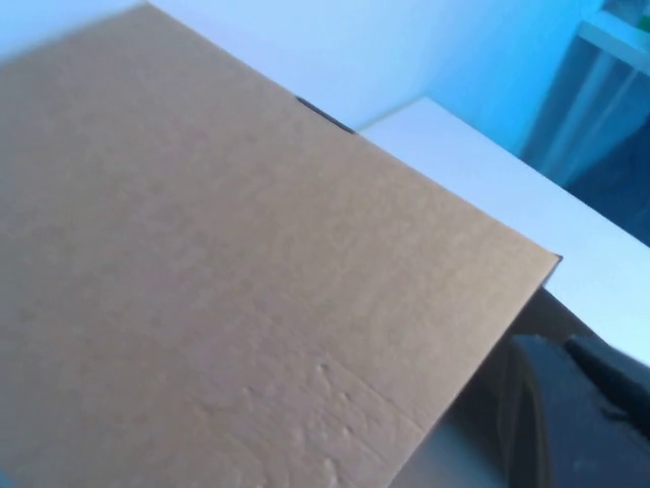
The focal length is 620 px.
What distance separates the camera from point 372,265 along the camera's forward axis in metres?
0.334

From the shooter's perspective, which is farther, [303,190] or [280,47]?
[280,47]

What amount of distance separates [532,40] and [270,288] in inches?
33.10

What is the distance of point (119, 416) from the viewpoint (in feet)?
0.862

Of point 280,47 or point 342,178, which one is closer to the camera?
point 342,178

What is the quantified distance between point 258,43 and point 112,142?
0.789ft

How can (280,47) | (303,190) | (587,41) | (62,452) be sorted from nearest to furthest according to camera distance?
1. (62,452)
2. (303,190)
3. (280,47)
4. (587,41)

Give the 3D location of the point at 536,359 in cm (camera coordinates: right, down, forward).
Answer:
(3.5, 1.8, 10.5)

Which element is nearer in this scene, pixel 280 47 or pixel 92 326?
pixel 92 326

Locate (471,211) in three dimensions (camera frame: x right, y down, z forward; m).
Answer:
(0.085, -0.022, 0.367)

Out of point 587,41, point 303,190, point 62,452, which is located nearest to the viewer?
point 62,452

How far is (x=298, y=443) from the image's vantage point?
26.2 centimetres

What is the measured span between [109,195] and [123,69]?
11.9cm

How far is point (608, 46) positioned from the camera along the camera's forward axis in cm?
111.1

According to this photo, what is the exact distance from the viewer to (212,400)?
0.272m

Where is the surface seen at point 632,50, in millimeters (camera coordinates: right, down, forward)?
(532, -348, 1087)

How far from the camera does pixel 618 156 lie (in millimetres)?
1614

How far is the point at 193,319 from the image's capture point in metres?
0.298

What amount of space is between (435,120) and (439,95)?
5.7 centimetres

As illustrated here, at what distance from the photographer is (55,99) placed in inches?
15.32

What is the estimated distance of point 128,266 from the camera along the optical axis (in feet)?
1.023

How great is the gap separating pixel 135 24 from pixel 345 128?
0.589ft

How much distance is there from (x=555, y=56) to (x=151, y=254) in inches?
38.98
